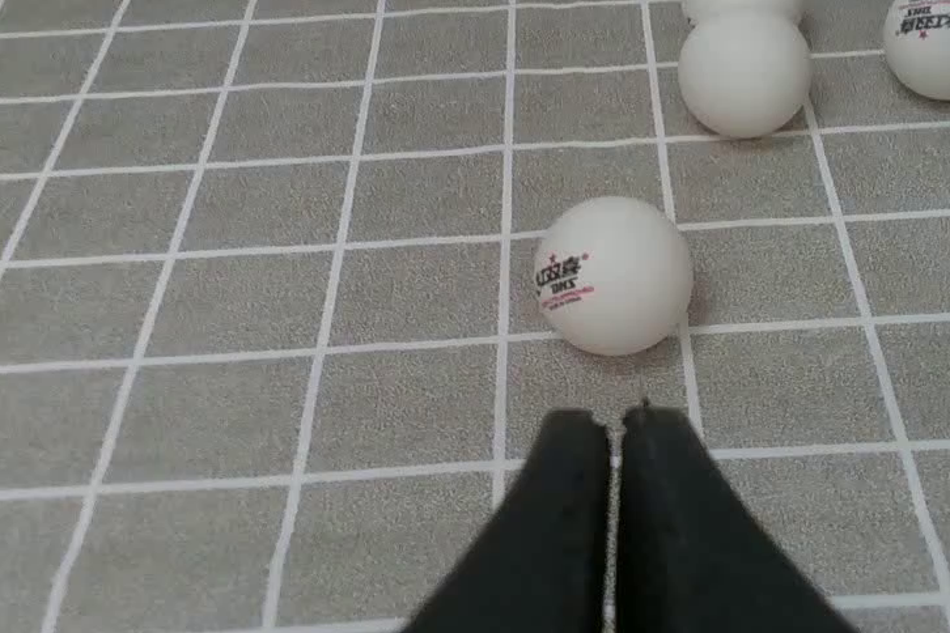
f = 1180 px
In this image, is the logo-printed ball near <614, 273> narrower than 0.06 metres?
Yes

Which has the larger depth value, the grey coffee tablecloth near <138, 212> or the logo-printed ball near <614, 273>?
The grey coffee tablecloth

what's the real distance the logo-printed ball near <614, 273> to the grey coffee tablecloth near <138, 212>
0.149 metres

